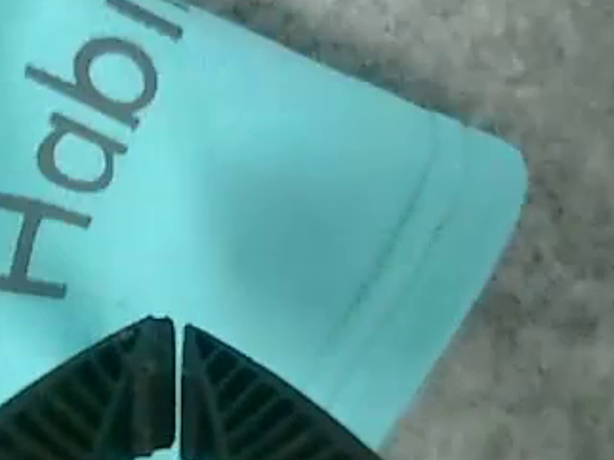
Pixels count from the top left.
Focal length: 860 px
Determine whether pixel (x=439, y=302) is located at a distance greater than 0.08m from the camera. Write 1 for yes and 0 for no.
1
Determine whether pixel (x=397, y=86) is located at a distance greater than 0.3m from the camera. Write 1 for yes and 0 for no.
0
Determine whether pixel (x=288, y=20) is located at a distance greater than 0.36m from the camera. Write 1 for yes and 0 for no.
0
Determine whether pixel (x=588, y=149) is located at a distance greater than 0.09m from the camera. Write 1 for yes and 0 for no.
1
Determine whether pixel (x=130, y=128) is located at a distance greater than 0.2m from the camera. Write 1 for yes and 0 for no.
0
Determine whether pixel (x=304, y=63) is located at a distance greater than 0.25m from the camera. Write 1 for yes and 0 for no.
0
